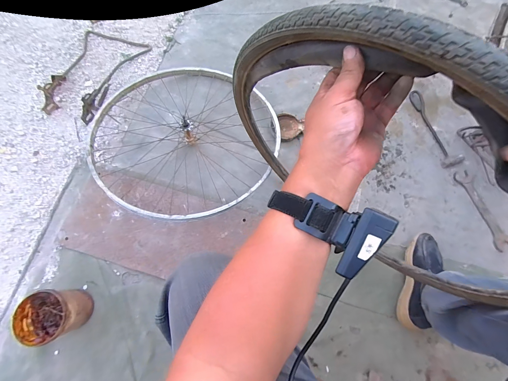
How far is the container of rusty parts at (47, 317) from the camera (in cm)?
68.6
